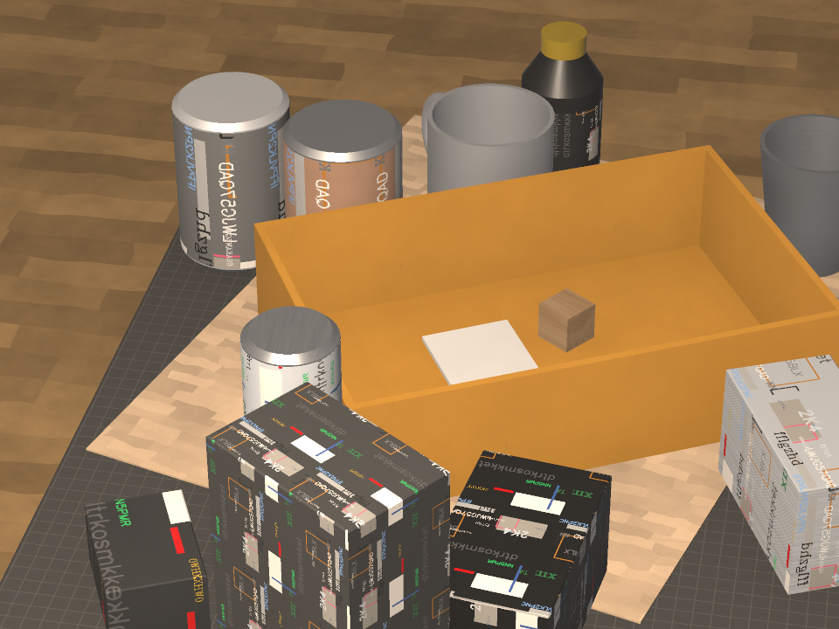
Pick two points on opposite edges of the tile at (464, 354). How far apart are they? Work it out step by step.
True span ≈ 5.6 cm
Endpoints: (434, 361), (521, 343)
Span in pixels = √((521 − 434)² + (361 − 343)²) = 89 px
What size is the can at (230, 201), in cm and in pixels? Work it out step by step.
True span ≈ 12.7 cm
Endpoints: (230, 72), (230, 271)
Span in pixels = 271 − 72 = 199 px
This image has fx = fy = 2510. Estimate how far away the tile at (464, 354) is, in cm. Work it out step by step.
Depth = focal length × true span ÷ span in pixels = 2510 × 5.6 ÷ 89 = 157.9 cm
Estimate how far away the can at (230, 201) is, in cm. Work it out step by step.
Depth = focal length × true span ÷ span in pixels = 2510 × 12.7 ÷ 199 = 160.2 cm
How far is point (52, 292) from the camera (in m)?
2.732
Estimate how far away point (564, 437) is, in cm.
142.4
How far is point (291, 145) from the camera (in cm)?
153.5
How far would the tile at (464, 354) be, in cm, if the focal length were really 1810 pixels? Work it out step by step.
Depth = focal length × true span ÷ span in pixels = 1810 × 5.6 ÷ 89 = 113.9 cm
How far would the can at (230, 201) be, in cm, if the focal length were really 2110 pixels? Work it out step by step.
Depth = focal length × true span ÷ span in pixels = 2110 × 12.7 ÷ 199 = 134.7 cm
